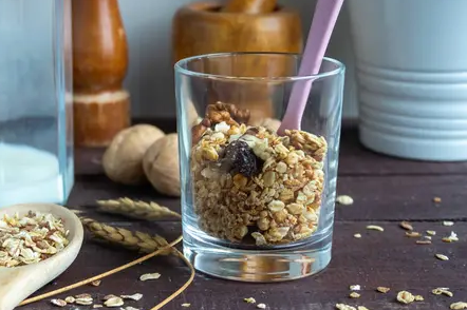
Measured from the camera, the walnut at (164, 166) is seventy centimetres away.
The distance from the camera to the glass rim is fifty-nine centimetres.
Seen from the camera, the pink plastic spoon at (320, 28) lies at a depth of sixty-one centimetres.
A straight line from the pink plastic spoon at (320, 28) to the clear glass jar at (258, 165) would be seven centimetres long.
A string stretched from pixel (331, 104) to the walnut at (164, 166) would measure thirteen centimetres.
From the lens, the clear glass jar at (258, 165) is about fifty-eight centimetres away.
From pixel (138, 172) to the glass rim at (269, 79) it is seventeen centimetres.
Pixel (331, 104) lies at roughly sixty centimetres from the camera.
